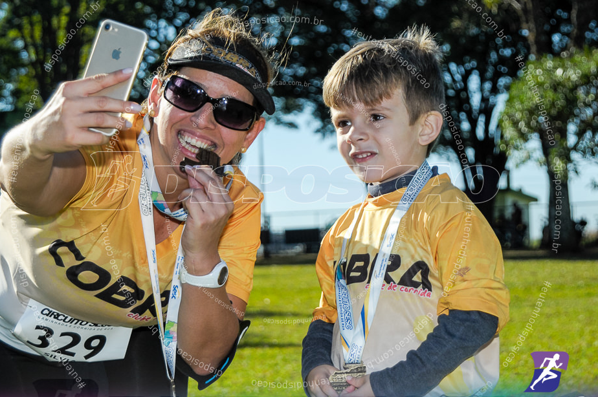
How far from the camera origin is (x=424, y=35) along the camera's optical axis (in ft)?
9.25

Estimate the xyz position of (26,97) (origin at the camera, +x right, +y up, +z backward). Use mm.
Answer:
(-10682, 3942, -21433)

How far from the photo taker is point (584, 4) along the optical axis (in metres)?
15.8

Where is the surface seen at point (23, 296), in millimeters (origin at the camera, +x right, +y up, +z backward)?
(-1215, -433, -2408)

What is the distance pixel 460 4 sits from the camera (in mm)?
19657

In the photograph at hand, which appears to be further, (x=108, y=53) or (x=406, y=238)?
(x=406, y=238)

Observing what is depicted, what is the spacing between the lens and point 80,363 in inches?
107

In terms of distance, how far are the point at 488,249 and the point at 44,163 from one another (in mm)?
1611

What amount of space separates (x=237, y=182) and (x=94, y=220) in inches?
26.7

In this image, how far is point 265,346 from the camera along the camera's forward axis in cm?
636

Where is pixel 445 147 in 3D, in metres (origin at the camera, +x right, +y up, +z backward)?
(7.30, 2.53, -27.75)

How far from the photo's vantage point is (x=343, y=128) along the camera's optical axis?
2.51 meters

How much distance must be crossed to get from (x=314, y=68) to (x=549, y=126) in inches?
263

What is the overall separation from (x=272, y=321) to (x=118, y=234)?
5829 mm

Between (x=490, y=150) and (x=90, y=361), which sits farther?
(x=490, y=150)

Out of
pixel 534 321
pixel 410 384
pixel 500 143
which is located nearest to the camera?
pixel 410 384

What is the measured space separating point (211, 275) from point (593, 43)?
67.4 feet

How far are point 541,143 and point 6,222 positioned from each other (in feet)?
46.5

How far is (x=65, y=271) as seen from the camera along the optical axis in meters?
2.36

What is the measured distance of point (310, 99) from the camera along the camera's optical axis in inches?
771

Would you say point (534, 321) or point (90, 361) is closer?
point (90, 361)

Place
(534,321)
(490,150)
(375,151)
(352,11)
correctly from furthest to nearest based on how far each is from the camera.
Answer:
(490,150), (352,11), (534,321), (375,151)

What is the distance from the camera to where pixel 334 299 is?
8.32 feet
